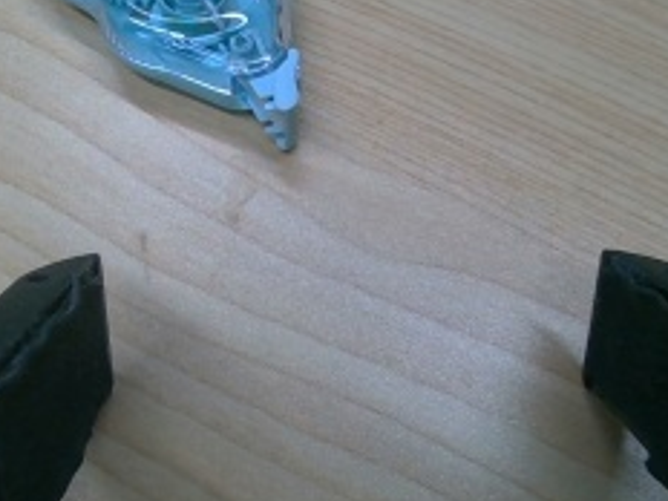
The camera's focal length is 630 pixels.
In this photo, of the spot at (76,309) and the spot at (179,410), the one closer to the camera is the spot at (76,309).
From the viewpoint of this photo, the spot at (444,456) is 99 mm away.
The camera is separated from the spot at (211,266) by 112 mm.
